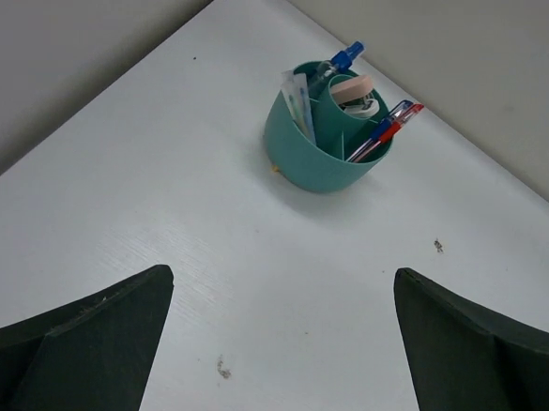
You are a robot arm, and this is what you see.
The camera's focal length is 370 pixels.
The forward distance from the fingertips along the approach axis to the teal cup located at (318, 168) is 24.6 cm.
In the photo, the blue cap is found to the right of the gripper.
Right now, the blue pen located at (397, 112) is 34.0 cm from the gripper tips.
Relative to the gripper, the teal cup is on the right.
